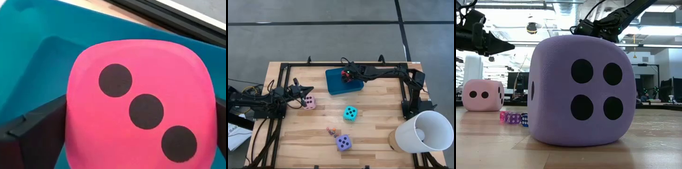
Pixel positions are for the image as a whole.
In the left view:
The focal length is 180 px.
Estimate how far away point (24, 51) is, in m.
0.217
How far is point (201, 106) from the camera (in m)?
0.086
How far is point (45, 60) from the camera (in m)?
0.227
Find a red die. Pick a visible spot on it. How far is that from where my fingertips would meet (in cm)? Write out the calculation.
Where the fingertips would meet: pixel (139, 100), depth ≈ 10.9 cm
Red die: pixel (141, 110), depth ≈ 8.5 cm
Forward = object depth − fingertip depth = 8.5 − 10.9 = -2.4 cm
Right of the fingertips ≈ -0.1 cm
Down from the fingertips ≈ 0.1 cm
Straight-line distance = √(forward² + right² + down²) = √((-2.4)² + (-0.1)² + 0.1²) = 2.4 cm
